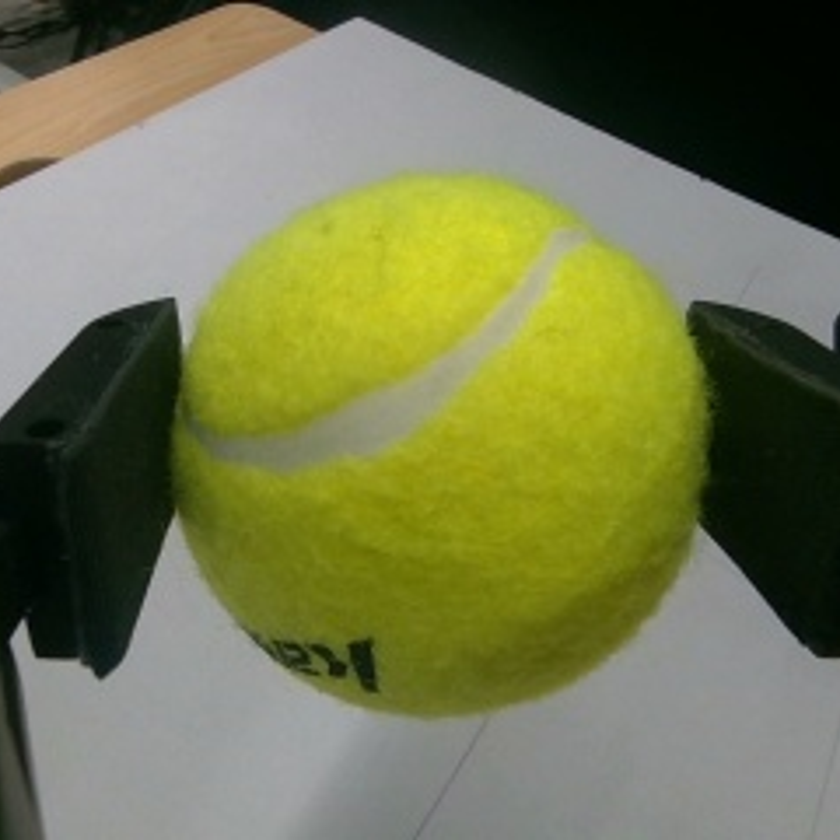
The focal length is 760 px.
Query: How wide is the ball at (442, 435) from the gripper's point of view? I need it in cm. Roughly is fine. Just the number.
Result: 5
Query: What is the distance between the camera and the ball at (442, 435)? I need it in cm. Roughly is fine. Just the number.
Result: 6
